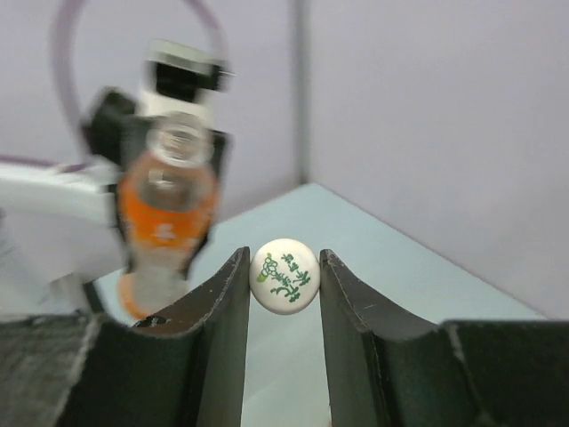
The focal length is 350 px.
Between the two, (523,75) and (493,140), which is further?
(493,140)

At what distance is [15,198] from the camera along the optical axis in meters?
0.38

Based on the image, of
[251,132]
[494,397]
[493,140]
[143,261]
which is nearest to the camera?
[494,397]

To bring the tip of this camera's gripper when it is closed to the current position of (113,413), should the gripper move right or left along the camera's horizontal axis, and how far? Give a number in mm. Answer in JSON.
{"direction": "left", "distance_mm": 18}

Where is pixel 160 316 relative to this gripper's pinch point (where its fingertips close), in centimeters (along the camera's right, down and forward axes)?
(-2.8, 0.6, -7.2)

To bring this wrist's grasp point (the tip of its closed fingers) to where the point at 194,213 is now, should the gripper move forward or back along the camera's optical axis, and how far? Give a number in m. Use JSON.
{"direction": "forward", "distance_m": 0.061}

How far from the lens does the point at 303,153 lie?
1130 millimetres

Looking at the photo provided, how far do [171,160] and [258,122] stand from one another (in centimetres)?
83.9

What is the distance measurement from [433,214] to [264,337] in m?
0.49

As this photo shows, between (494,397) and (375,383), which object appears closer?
(494,397)

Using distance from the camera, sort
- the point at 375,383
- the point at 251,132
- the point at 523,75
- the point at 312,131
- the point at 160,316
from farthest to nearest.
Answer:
the point at 312,131 > the point at 251,132 > the point at 523,75 > the point at 160,316 > the point at 375,383

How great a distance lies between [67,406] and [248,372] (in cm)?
66.0

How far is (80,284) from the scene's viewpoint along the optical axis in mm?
834

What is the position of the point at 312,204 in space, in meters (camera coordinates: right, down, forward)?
(0.073, -0.035, 1.053)

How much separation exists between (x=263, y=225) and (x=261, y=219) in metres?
0.03

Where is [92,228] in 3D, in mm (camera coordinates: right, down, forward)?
(-477, 30, 838)

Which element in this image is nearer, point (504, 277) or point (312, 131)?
point (504, 277)

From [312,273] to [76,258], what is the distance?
0.89 metres

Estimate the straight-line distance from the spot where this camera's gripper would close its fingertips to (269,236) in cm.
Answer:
79.2

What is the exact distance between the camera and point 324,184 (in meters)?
1.13

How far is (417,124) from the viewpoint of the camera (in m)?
0.77

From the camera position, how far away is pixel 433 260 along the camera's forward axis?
2.744ft

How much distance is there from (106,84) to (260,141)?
0.43 m

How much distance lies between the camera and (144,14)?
701 mm

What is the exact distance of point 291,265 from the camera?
0.462 ft

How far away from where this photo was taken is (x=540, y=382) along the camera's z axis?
0.100 ft

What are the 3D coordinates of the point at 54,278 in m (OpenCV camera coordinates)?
(-0.572, 0.154, 0.841)
